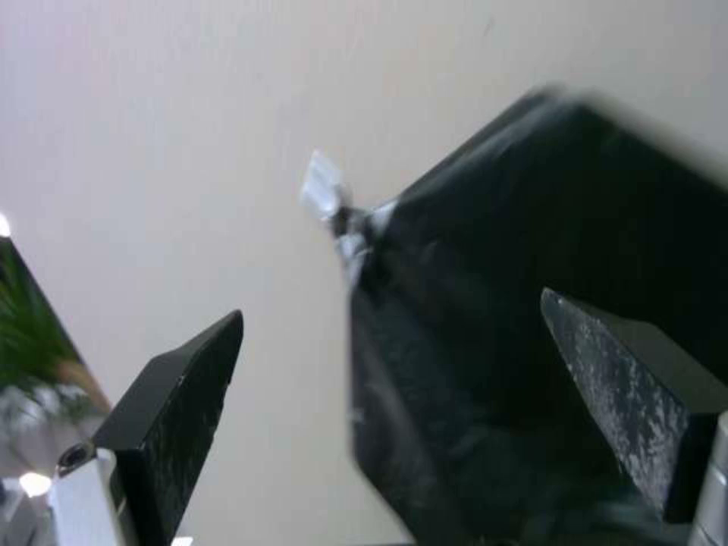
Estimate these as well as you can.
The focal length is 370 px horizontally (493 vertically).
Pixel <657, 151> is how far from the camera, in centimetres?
Pixel <657, 151> sits 19.9 centimetres from the camera.
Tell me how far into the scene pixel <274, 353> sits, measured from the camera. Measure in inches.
The estimated depth of pixel <274, 353> from the camera is 17.1 inches.
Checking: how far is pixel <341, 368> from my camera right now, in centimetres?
The distance from the camera to pixel <341, 368> is 38.2 centimetres.
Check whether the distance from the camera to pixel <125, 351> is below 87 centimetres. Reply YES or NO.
YES
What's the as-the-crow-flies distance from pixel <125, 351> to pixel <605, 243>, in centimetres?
Pixel <125, 351> and pixel <605, 243> sit about 76.3 centimetres from each other.
